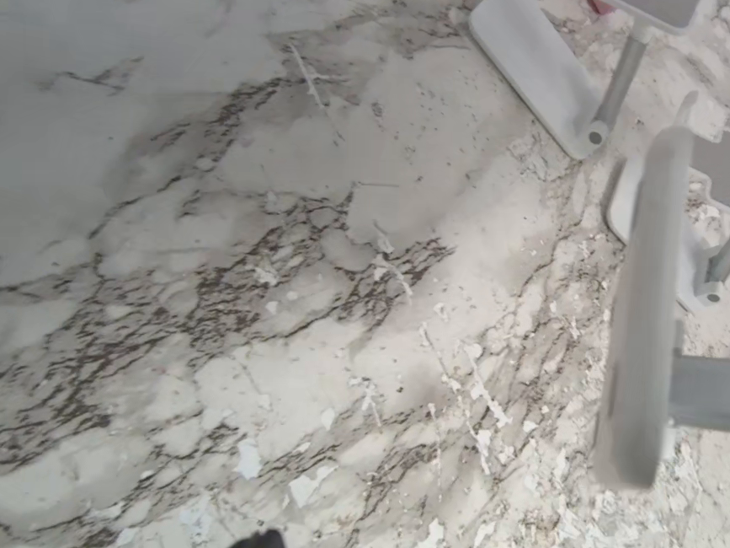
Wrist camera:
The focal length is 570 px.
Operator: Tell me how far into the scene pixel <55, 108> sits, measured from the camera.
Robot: ~9.4 in.
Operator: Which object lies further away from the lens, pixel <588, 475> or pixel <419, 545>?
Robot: Pixel <588, 475>.
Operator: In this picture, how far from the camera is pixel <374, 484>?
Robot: ~9.9 in.
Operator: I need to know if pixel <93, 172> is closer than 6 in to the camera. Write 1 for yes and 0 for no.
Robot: 0
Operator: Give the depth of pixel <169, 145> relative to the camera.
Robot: ~9.9 in.
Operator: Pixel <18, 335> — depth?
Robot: ~8.6 in.
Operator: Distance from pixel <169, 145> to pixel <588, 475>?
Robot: ~9.9 in.
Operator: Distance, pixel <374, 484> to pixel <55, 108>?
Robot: ~6.9 in.
